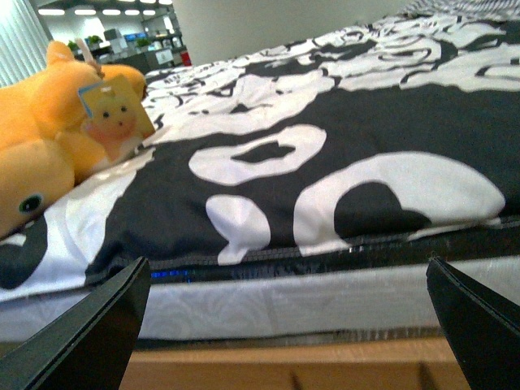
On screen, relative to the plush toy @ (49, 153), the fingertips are lower.
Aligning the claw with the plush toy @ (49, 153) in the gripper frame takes 200 mm to the left and 42 mm down.
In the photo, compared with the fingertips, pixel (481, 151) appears higher.
